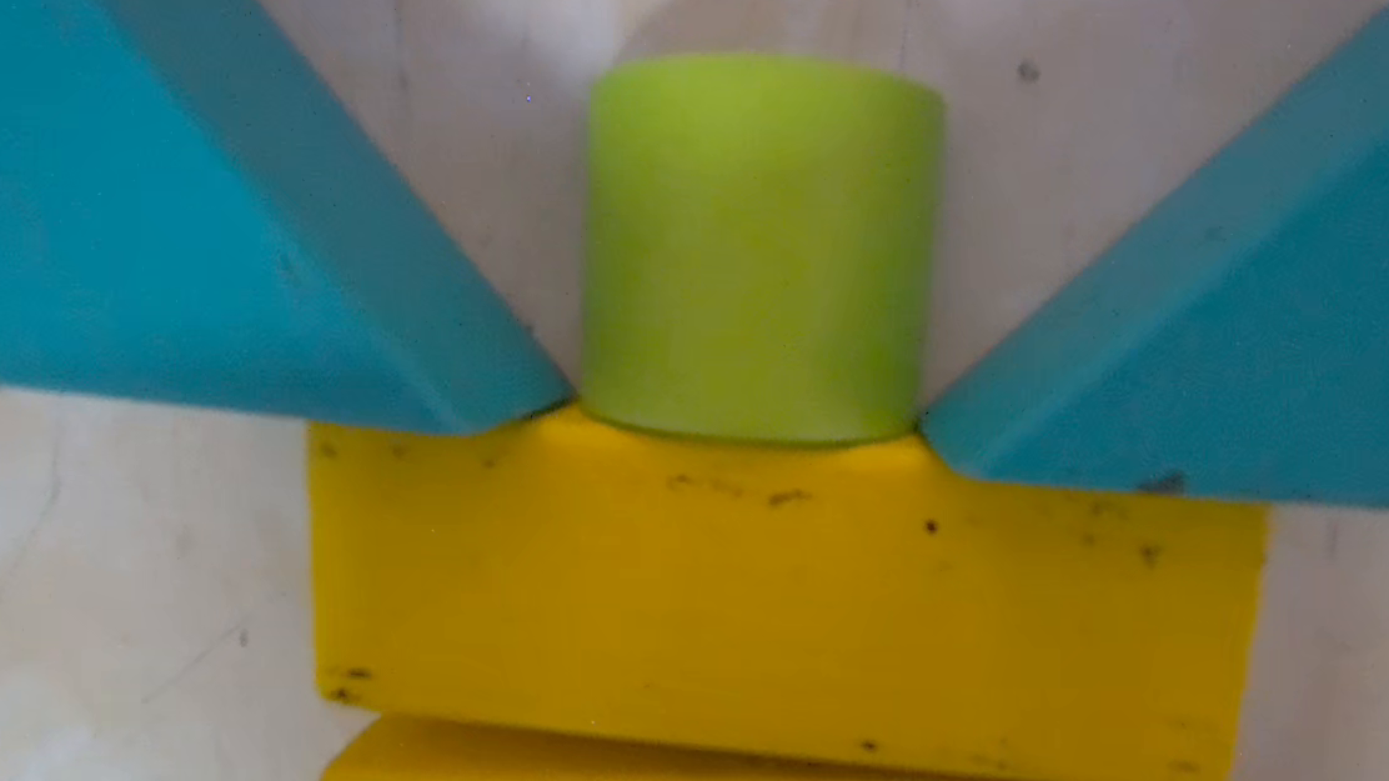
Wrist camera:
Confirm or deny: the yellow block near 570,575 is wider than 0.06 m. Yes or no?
No

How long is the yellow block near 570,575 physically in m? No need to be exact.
0.09 m

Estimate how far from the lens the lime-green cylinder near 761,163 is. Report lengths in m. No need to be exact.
0.07 m

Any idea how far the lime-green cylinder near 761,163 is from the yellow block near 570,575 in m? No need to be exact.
0.04 m

